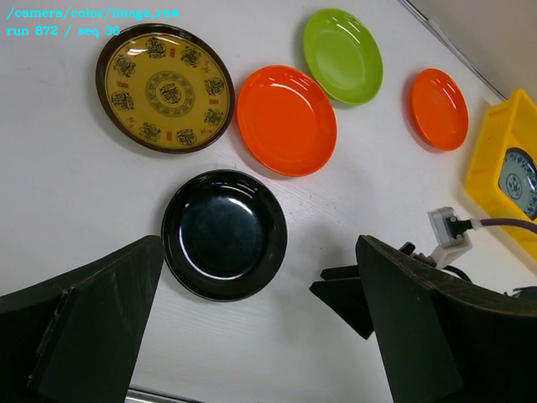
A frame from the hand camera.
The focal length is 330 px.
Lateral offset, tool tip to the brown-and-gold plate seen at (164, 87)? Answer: Left 114 millimetres
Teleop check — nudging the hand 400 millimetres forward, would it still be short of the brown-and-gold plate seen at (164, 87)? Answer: Nope
